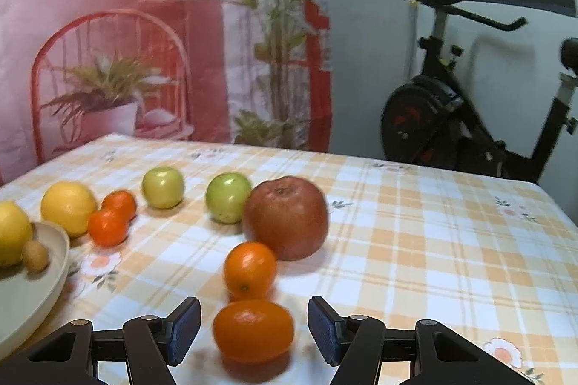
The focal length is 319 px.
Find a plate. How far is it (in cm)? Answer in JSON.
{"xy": [14, 306], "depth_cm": 19.8}
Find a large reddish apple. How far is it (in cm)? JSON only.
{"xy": [286, 216], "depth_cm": 21.7}
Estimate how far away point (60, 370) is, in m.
0.058
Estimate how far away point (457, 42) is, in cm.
104.6
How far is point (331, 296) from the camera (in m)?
0.207
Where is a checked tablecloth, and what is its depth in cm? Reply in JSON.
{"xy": [417, 254], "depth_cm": 23.5}
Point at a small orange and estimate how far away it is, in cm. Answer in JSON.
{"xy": [253, 330], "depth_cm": 12.7}
